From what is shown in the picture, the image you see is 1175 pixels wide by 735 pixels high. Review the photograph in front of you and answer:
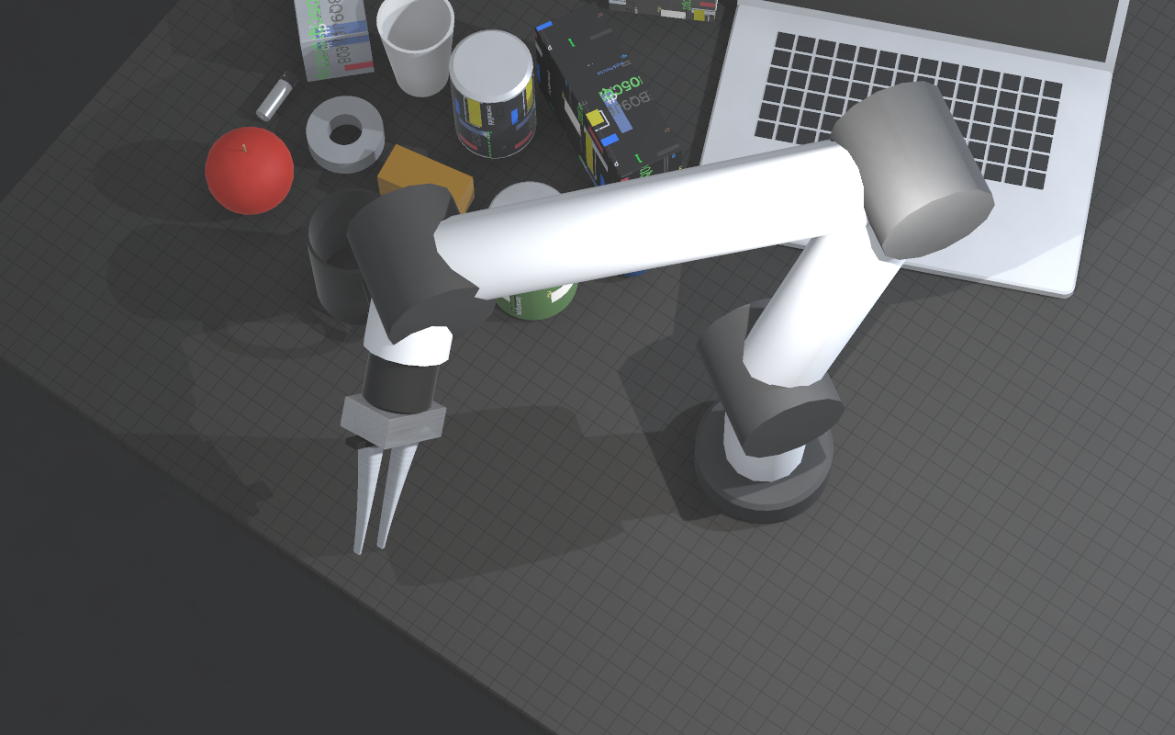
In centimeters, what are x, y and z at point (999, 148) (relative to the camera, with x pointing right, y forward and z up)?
(37.0, 287.9, 19.7)

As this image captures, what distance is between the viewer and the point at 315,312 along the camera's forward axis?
283.6cm

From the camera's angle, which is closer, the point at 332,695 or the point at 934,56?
the point at 934,56

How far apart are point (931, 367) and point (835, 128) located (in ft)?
1.59

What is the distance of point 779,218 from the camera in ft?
7.81

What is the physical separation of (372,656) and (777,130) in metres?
1.01

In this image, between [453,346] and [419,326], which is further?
[453,346]

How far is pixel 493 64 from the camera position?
2812 mm

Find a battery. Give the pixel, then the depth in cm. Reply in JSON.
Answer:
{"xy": [277, 96], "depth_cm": 291.3}

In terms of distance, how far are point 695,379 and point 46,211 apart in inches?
23.89

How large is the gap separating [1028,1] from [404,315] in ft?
2.40

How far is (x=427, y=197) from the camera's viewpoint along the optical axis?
2507 millimetres

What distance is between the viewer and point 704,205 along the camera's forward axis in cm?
239.6

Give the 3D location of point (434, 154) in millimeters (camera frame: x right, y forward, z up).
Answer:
(-139, 2901, 193)

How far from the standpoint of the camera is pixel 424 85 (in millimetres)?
2903

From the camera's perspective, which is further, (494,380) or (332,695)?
(332,695)

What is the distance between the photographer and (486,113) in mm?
2819

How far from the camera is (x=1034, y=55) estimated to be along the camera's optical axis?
291.7 cm
